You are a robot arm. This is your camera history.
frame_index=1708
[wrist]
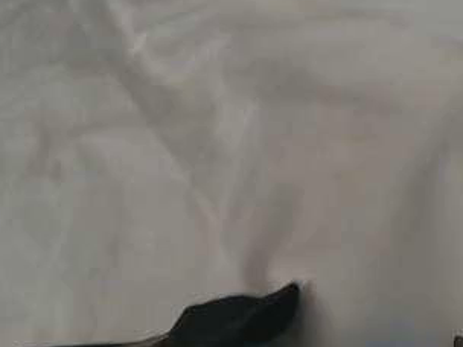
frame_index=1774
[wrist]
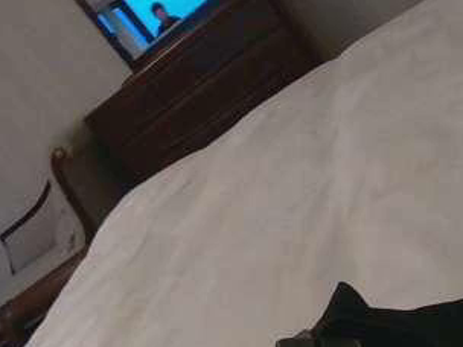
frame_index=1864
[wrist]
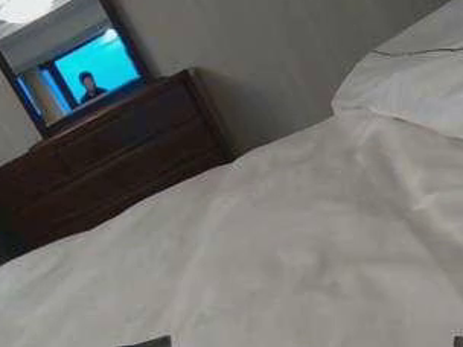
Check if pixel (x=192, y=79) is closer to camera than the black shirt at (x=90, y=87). yes
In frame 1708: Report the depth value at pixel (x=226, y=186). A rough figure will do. 37 cm
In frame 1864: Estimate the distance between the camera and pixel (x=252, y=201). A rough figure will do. 89 cm
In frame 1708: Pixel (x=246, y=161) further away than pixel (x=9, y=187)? no
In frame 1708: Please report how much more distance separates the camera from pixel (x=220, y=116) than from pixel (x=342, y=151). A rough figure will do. 10 cm
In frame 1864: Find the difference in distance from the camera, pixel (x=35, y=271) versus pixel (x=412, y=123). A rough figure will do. 39 cm
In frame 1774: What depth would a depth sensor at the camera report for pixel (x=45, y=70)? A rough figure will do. 358 cm
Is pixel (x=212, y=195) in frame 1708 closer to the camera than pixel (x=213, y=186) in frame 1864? yes
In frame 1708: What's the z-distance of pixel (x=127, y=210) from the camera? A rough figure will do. 42 cm
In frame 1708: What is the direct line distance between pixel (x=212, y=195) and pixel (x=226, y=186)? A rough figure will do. 1 cm
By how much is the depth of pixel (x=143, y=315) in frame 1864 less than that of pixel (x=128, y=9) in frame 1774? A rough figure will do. 270 cm
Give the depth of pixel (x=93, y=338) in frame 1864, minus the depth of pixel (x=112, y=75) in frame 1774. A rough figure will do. -285 cm
